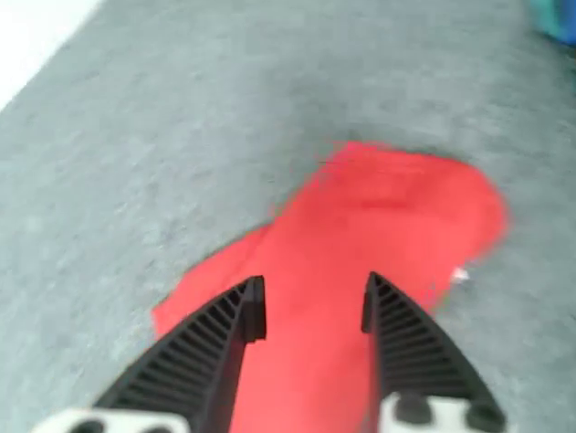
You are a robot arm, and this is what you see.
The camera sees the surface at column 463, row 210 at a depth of 29.7 cm.
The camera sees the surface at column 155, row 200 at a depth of 35.1 cm.
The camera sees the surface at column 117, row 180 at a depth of 36.2 cm.
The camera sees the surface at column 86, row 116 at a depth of 38.0 cm.
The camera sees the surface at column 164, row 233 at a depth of 34.5 cm.
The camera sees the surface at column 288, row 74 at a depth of 34.9 cm.
